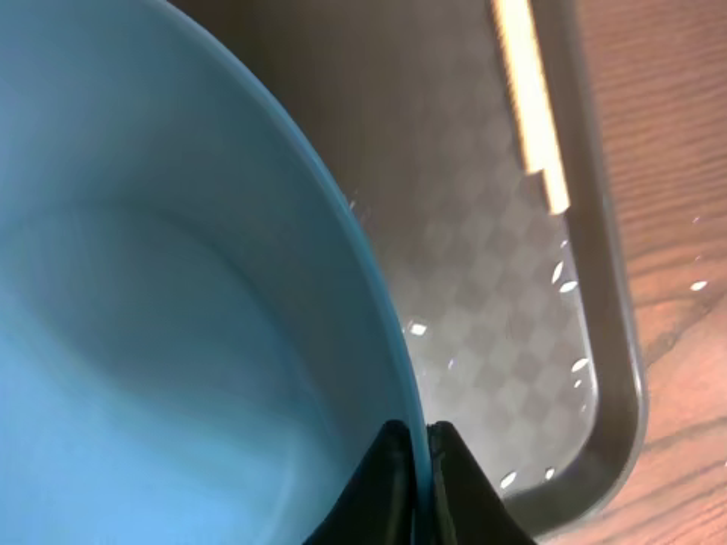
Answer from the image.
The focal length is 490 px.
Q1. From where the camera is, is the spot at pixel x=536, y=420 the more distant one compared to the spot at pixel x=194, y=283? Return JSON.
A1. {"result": true}

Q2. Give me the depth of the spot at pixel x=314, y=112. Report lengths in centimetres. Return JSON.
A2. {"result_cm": 18.3}

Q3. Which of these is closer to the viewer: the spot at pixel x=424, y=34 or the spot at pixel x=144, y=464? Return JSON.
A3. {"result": "spot at pixel x=144, y=464"}

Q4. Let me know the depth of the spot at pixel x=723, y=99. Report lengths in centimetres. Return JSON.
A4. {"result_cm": 21.6}

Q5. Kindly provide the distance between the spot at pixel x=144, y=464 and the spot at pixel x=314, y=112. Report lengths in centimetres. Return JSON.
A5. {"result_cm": 12.6}

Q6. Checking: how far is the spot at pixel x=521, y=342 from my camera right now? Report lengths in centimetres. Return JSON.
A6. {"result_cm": 19.7}

